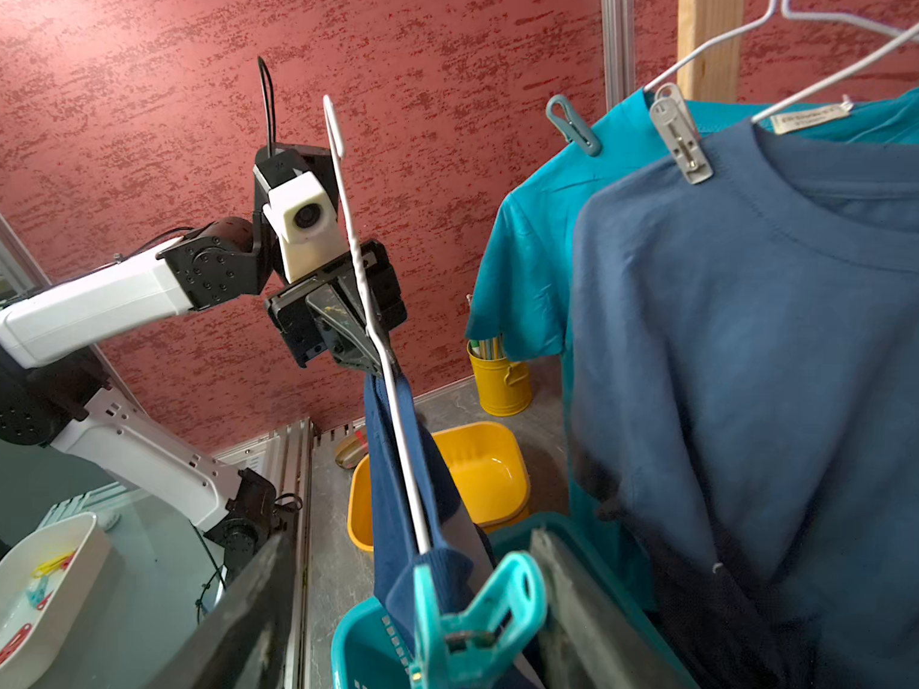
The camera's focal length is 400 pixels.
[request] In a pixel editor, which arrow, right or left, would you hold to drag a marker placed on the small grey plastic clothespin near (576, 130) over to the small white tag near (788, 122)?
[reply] right
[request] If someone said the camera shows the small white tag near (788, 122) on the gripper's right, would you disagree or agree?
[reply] agree
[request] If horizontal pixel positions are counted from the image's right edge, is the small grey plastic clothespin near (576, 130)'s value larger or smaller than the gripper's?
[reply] smaller
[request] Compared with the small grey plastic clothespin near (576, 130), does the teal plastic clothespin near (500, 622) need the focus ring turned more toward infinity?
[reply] no
